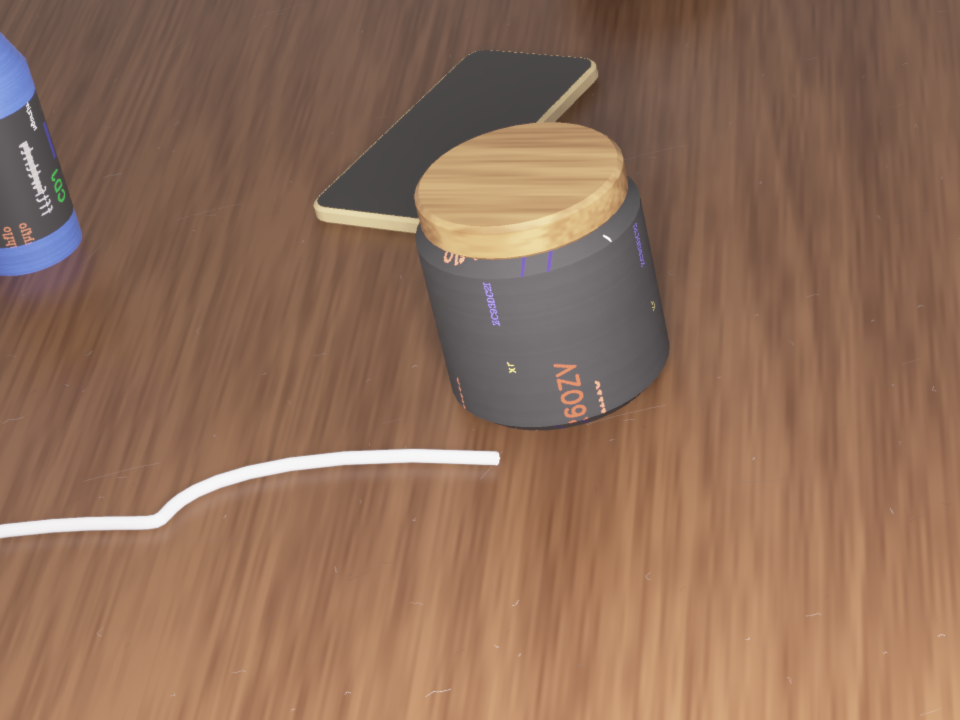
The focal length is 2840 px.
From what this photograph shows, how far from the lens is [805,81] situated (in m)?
1.319

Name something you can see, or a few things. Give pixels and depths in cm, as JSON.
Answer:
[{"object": "jar", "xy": [540, 276], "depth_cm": 107.4}]

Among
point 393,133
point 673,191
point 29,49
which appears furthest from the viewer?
point 29,49

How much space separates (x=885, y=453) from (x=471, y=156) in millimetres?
202

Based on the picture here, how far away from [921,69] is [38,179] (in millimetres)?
409

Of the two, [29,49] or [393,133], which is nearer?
[393,133]

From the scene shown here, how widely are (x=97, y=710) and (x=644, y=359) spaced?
25.5 cm

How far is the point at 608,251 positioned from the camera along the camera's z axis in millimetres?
1082

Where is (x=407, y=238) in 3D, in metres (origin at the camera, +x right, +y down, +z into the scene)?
(-0.032, -0.054, 1.271)

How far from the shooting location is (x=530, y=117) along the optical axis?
1.326 m

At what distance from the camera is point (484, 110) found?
1.342 m

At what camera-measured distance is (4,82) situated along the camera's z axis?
1271mm

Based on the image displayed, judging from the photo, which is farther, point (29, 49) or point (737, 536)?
point (29, 49)

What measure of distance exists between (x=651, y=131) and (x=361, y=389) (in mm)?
221

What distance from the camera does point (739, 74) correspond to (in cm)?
133.8

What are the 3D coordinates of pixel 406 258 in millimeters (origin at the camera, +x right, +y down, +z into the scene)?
(-33, -45, 1256)

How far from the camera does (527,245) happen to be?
3.512 feet

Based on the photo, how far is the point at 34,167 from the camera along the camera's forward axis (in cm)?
129.4
